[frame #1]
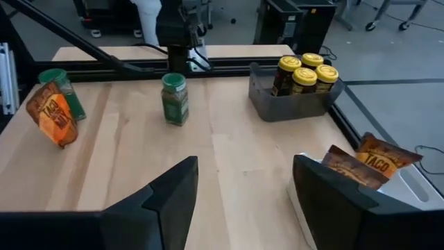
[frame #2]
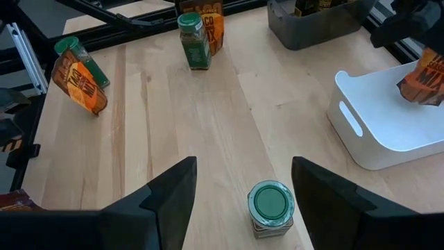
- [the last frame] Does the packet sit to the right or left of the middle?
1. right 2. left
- 2
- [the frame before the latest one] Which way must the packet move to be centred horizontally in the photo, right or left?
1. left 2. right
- 2
